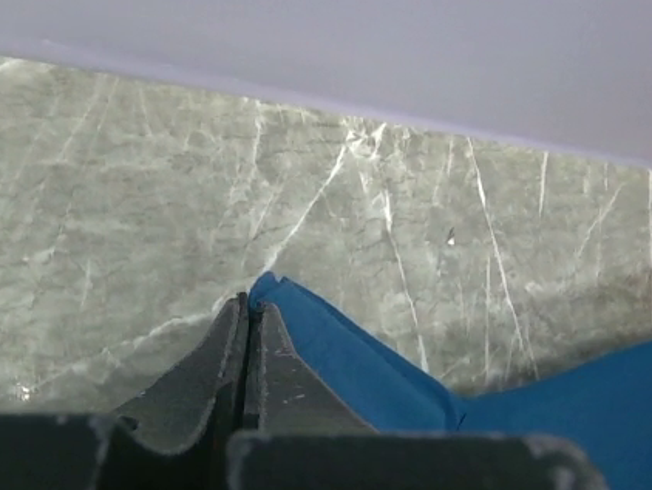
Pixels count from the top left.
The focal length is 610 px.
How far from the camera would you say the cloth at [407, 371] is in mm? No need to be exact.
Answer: 426 millimeters
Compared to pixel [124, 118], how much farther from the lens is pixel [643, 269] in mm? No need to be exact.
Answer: 220 millimeters
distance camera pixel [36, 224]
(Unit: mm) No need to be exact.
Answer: 332 millimeters
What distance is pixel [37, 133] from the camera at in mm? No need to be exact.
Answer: 344 millimeters
